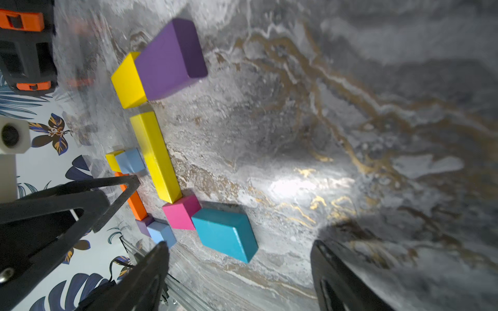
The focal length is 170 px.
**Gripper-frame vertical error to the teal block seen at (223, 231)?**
down: 2.2 cm

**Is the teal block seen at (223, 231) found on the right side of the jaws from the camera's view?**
no

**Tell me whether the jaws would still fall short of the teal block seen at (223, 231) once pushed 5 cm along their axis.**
no

